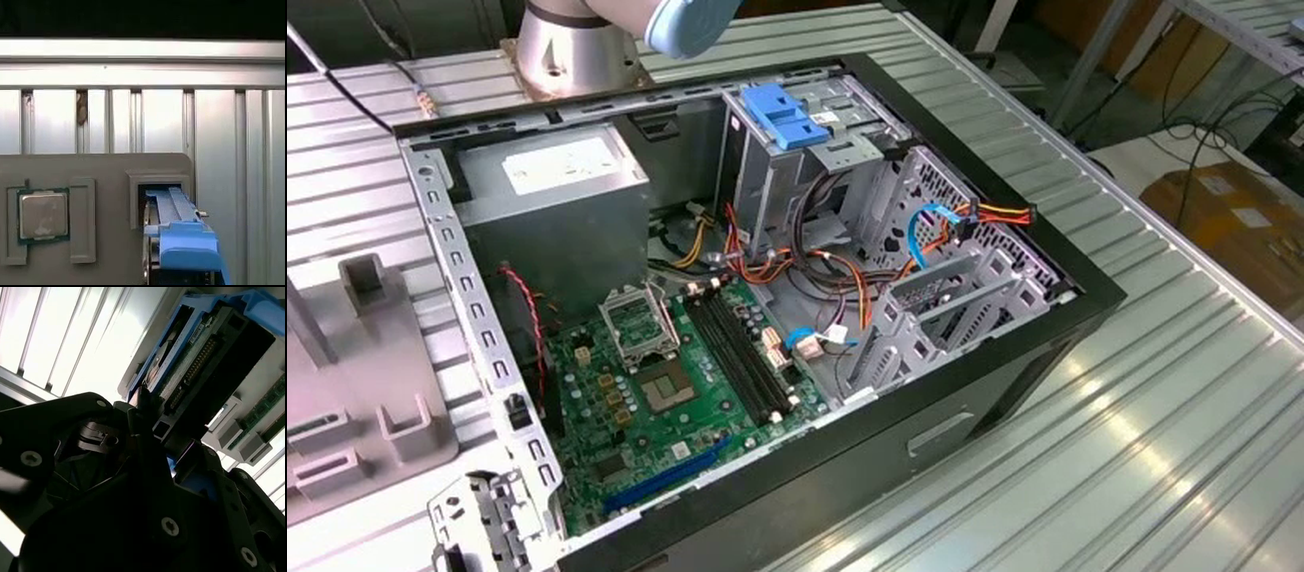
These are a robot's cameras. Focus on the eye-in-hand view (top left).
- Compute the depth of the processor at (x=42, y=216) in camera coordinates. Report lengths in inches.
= 11
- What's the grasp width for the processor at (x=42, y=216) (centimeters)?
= 3
